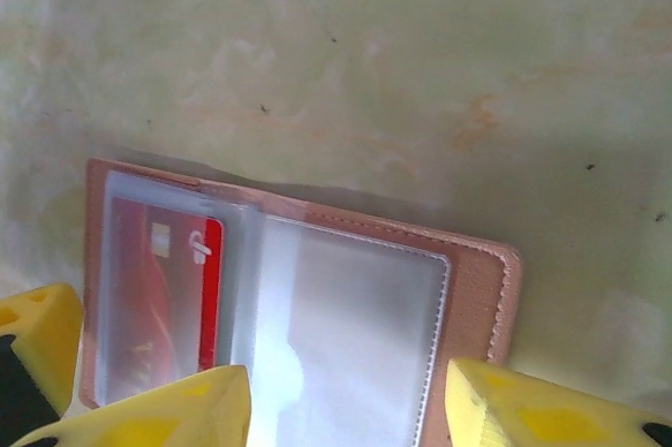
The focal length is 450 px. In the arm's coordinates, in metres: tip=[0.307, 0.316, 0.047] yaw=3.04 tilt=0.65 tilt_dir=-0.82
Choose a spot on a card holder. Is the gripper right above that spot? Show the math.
Card holder: at (347, 309)
Going straight down, the gripper lands at: (406, 337)
Gap right in the image ≈ -0.018 m
Gap up in the image ≈ 0.005 m
Image right, in the arm's axes = (cos(yaw), sin(yaw)) = (cos(3.04), sin(3.04)) = (-0.995, 0.101)
Image up, in the arm's axes = (-sin(yaw), cos(yaw)) = (-0.101, -0.995)
Move = gap right · image right + gap up · image up = -0.018 · (-0.995, 0.101) + 0.005 · (-0.101, -0.995) = (0.017, -0.007) m
Target = tip + move = (0.307, 0.316) + (0.017, -0.007) = (0.324, 0.309) m
Distance to move = √(0.017² + (-0.007)²) = 0.018 m
Lined up (within 0.02 m)? 0.018 < 0.02, so yes
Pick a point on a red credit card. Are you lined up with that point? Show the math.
Red credit card: at (167, 251)
Going straight down, the gripper lands at: (406, 337)
Gap right in the image ≈ -0.090 m
Gap up in the image ≈ 0.020 m
Image right, in the arm's axes = (cos(yaw), sin(yaw)) = (cos(3.04), sin(3.04)) = (-0.995, 0.101)
Image up, in the arm's axes = (-sin(yaw), cos(yaw)) = (-0.101, -0.995)
Move = gap right · image right + gap up · image up = -0.090 · (-0.995, 0.101) + 0.020 · (-0.101, -0.995) = (0.088, -0.029) m
Target = tip + move = (0.307, 0.316) + (0.088, -0.029) = (0.395, 0.287) m
Distance to move = √(0.088² + (-0.029)²) = 0.093 m
Lined up (within 0.02 m)? 0.093 ≥ 0.02, so no
